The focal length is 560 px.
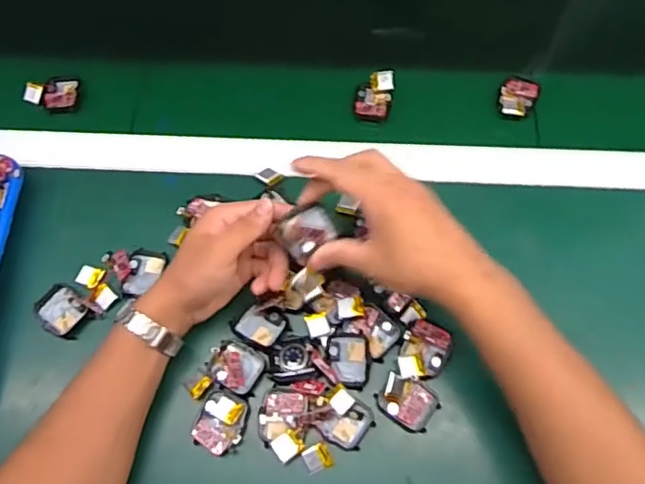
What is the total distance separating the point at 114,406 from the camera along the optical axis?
40.6 centimetres

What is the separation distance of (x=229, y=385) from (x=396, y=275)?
0.172m

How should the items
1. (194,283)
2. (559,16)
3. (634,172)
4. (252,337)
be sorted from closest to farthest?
(194,283), (252,337), (634,172), (559,16)

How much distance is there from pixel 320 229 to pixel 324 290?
0.078 metres

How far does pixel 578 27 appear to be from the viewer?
95.3 cm

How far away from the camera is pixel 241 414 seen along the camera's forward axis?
17.73 inches

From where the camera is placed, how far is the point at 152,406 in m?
0.451

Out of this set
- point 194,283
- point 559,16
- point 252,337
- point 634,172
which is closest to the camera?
point 194,283

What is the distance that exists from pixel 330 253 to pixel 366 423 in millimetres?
144

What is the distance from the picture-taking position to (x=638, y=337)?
0.489 m

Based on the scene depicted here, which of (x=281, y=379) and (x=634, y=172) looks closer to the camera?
(x=281, y=379)

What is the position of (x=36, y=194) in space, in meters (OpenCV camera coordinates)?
(-0.267, -0.044, 0.521)

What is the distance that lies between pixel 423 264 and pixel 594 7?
786 millimetres

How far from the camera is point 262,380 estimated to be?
0.469 metres

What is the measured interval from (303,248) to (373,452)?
173 mm

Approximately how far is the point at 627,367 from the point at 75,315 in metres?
0.485

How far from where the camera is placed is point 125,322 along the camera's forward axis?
0.431 m

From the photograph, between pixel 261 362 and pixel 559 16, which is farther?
pixel 559 16

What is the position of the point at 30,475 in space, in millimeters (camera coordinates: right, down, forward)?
(-198, 158, 379)

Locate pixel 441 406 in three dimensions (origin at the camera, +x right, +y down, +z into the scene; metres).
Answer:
(0.096, 0.133, 0.451)

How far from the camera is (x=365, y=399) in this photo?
0.462m

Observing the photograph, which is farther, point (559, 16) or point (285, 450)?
point (559, 16)

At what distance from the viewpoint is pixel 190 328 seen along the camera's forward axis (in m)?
0.468
